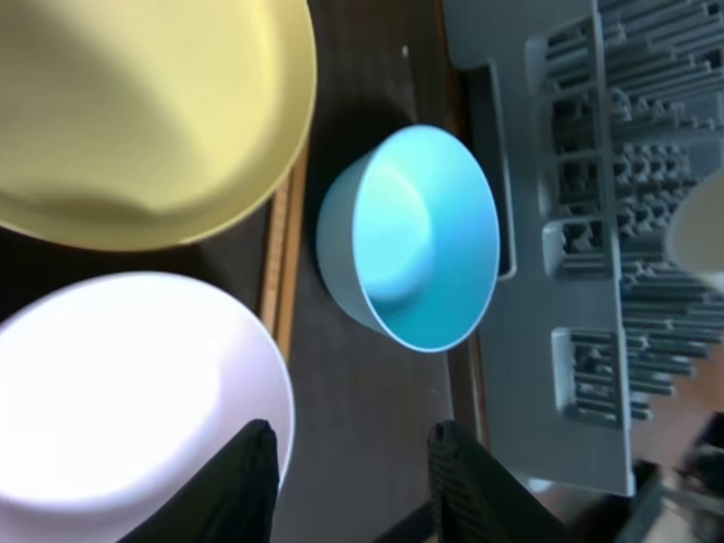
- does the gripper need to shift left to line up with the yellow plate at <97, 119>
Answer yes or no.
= yes
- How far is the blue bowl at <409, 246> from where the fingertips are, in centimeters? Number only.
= 23.0
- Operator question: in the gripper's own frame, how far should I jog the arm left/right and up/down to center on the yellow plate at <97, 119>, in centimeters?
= 10.3 left and 4.1 up
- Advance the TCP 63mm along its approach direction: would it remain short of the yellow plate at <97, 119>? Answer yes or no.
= yes
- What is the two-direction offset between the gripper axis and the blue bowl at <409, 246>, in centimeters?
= 3.8 right and 5.2 down
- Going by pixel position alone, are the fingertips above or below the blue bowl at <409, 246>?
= below
